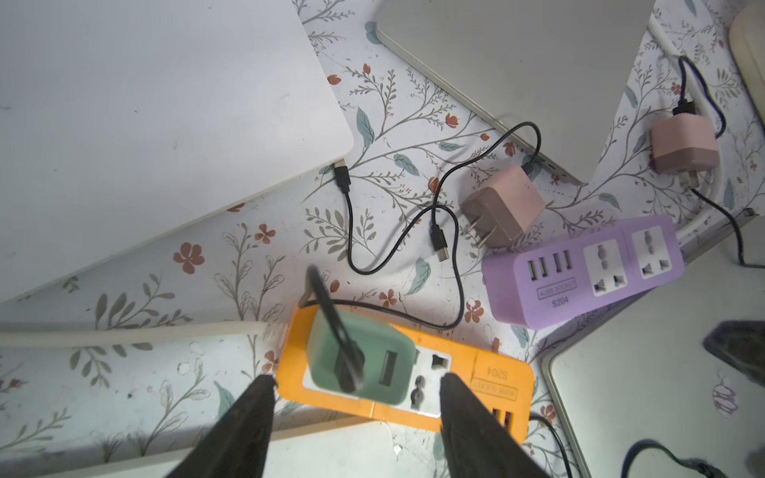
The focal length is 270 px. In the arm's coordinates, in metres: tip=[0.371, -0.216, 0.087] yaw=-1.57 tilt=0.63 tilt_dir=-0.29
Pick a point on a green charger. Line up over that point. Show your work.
Green charger: pixel (398, 344)
Where the gripper would land: (338, 339)
Error right in the image: about 0.016 m
Error up in the image: about 0.011 m
Image right, in the arm's axes = (cos(yaw), sin(yaw)) = (cos(-1.57), sin(-1.57)) = (0.001, -1.000)
Image up, in the arm's axes = (-sin(yaw), cos(yaw)) = (1.000, 0.001)
Move = error right * image right + error up * image up = 0.016 * (0.001, -1.000) + 0.011 * (1.000, 0.001) = (0.011, -0.016) m
Goal = tip + move = (0.371, -0.216) + (0.011, -0.016) = (0.382, -0.232) m
Length of the move = sqrt(0.011^2 + (-0.016)^2) = 0.019 m
Lined up already (within 0.02 m)? 0.019 < 0.02, so yes
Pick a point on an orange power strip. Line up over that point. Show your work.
Orange power strip: pixel (488, 372)
Where the gripper would land: (338, 339)
Error right in the image: about 0.089 m
Error up in the image: about -0.018 m
Image right, in the arm's axes = (cos(yaw), sin(yaw)) = (cos(-1.57), sin(-1.57)) = (0.001, -1.000)
Image up, in the arm's axes = (-sin(yaw), cos(yaw)) = (1.000, 0.001)
Move = error right * image right + error up * image up = 0.089 * (0.001, -1.000) + (-0.018) * (1.000, 0.001) = (-0.018, -0.089) m
Goal = tip + move = (0.371, -0.216) + (-0.018, -0.089) = (0.353, -0.305) m
Length of the move = sqrt((-0.018)^2 + (-0.089)^2) = 0.091 m
Lined up already (within 0.02 m)? 0.091 >= 0.02, so no
